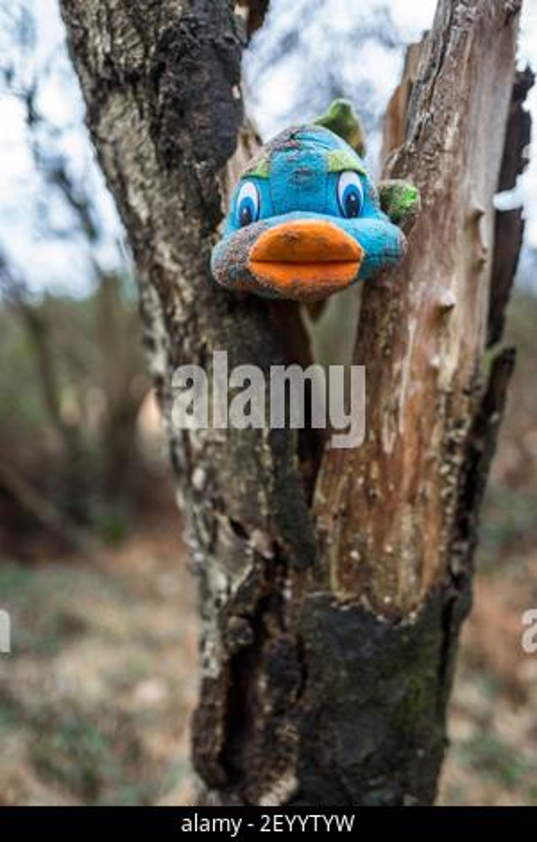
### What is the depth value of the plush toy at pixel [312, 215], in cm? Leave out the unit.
68.1

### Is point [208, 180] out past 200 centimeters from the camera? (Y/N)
N

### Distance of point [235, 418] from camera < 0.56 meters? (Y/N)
N

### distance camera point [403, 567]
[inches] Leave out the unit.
33.7

